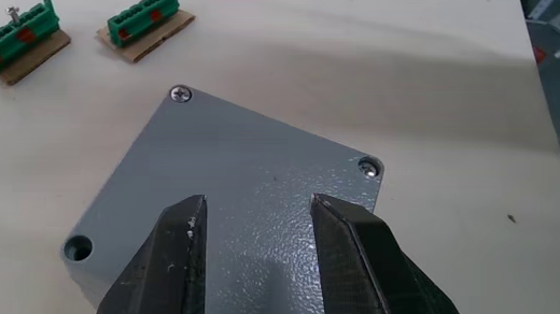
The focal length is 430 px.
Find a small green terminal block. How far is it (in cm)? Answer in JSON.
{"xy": [145, 14], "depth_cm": 22.9}
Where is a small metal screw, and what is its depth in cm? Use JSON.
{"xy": [181, 94], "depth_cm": 14.4}
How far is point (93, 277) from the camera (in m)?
0.110
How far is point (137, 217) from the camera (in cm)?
11.9
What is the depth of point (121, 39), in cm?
22.5
